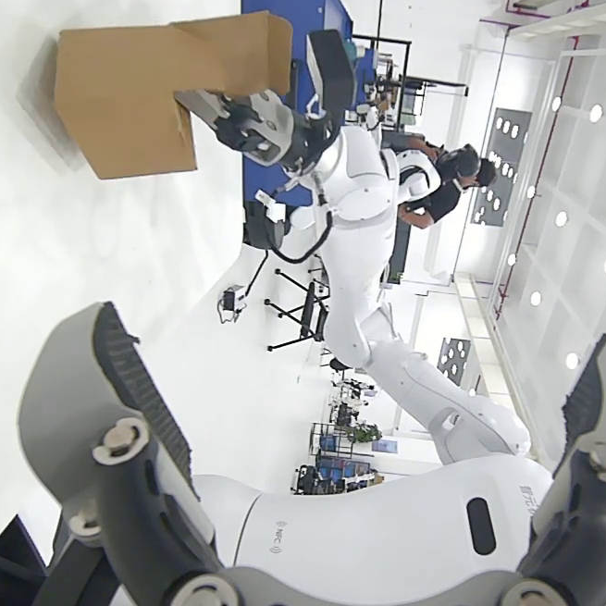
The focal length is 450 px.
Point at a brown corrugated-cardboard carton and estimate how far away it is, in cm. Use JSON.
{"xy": [120, 80], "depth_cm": 32.5}
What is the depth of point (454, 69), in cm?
701.0
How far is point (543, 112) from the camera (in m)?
7.072
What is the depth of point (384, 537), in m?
0.483
